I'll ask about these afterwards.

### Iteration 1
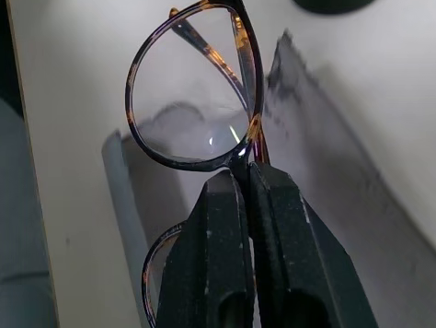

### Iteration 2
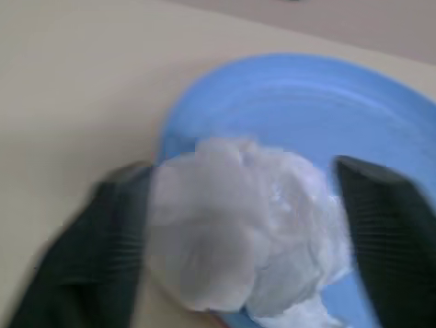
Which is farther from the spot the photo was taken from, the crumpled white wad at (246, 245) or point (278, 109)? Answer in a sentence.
Out of the crumpled white wad at (246, 245) and point (278, 109), the one further from the camera is point (278, 109).
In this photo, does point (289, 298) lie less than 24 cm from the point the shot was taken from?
Yep
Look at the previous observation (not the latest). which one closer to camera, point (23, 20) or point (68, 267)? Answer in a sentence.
The nearer to the camera, of point (23, 20) and point (68, 267), is point (68, 267).
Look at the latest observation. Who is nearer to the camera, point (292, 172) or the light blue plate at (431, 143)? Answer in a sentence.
In the depth comparison of point (292, 172) and the light blue plate at (431, 143), the closer one is point (292, 172).
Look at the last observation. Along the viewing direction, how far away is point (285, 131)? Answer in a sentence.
Point (285, 131) has a depth from the camera of 22.1 cm.
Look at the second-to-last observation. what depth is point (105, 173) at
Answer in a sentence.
The camera's distance to point (105, 173) comes out to 19.8 cm.
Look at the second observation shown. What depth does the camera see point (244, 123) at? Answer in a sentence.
The distance between the lens and point (244, 123) is 21.3 cm.
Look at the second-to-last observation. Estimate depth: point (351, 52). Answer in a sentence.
Point (351, 52) sits 19.3 cm from the camera.
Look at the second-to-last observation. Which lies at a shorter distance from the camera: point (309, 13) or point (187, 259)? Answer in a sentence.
Comparing point (309, 13) with point (187, 259), the nearer to the camera is point (187, 259).
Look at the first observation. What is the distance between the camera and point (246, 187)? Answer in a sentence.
The camera's distance to point (246, 187) comes out to 9.4 cm.
